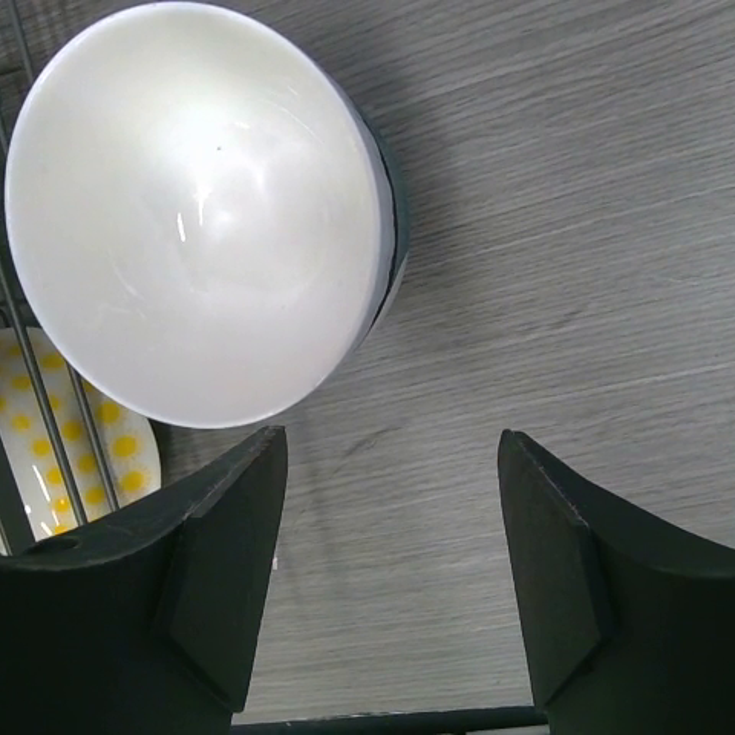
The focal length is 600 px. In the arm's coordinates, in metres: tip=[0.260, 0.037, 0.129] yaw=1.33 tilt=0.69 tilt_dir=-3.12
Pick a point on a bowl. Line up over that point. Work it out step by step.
Bowl: at (199, 198)
Going straight down, the gripper lands at: (450, 354)
Error right in the picture ≈ -0.089 m
Error up in the picture ≈ 0.064 m
Picture right, in the arm's axes = (cos(yaw), sin(yaw)) = (cos(1.33), sin(1.33)) = (0.238, 0.971)
Picture up, in the arm's axes = (-sin(yaw), cos(yaw)) = (-0.971, 0.238)
Move = error right × picture right + error up × picture up = -0.089 × (0.238, 0.971) + 0.064 × (-0.971, 0.238) = (-0.083, -0.071) m
New position = tip + move = (0.260, 0.037) + (-0.083, -0.071) = (0.177, -0.034) m
Distance to move = √((-0.083)² + (-0.071)²) = 0.109 m
Lined up before moving (within 0.02 m)? 0.109 ≥ 0.02, so no
